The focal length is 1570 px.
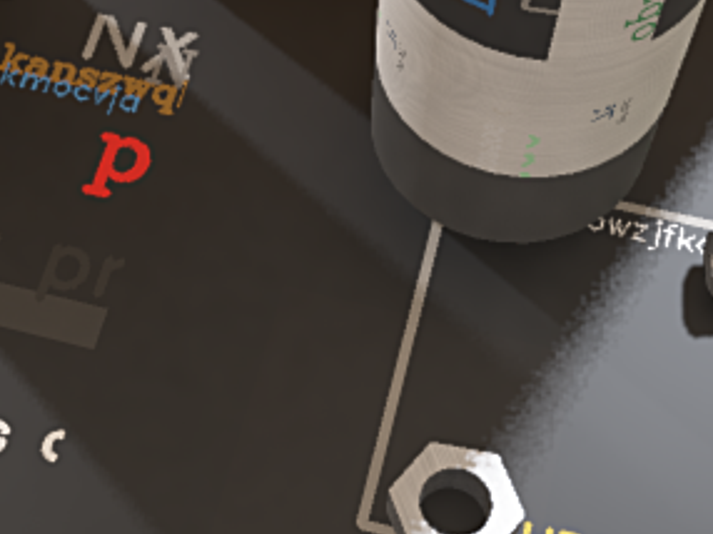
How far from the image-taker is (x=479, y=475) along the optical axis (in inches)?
17.26

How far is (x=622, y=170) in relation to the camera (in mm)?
474

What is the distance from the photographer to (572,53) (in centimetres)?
40.2

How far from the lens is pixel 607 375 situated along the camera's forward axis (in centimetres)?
47.2

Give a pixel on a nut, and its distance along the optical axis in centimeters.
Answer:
[472, 480], 44.4 centimeters

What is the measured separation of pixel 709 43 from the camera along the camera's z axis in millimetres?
528

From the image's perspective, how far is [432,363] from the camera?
1.548 ft
